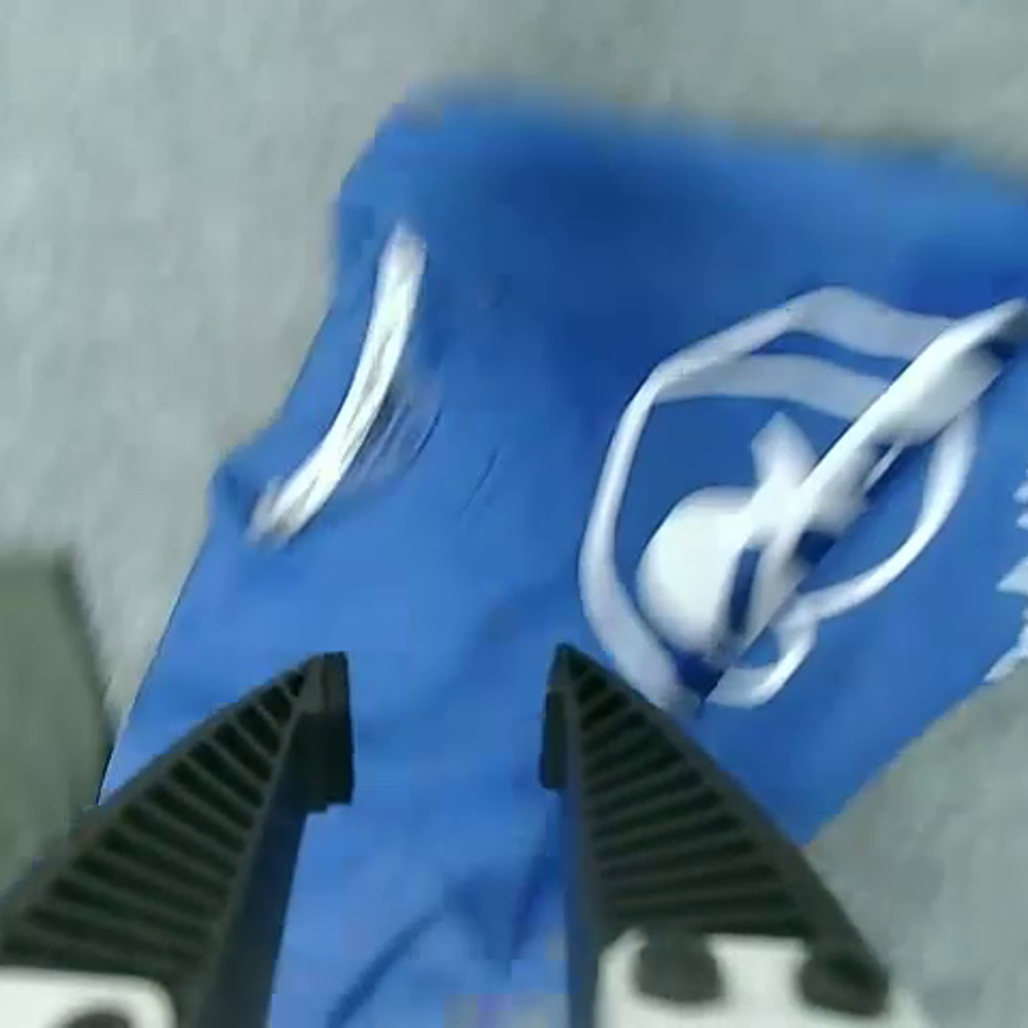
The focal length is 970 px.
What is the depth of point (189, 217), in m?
0.227
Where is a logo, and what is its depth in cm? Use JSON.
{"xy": [774, 515], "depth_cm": 21.4}
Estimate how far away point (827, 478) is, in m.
0.211
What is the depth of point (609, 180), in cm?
21.1
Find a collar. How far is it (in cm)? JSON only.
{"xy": [356, 399], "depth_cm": 22.3}
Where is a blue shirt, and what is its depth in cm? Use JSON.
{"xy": [452, 515], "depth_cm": 22.5}
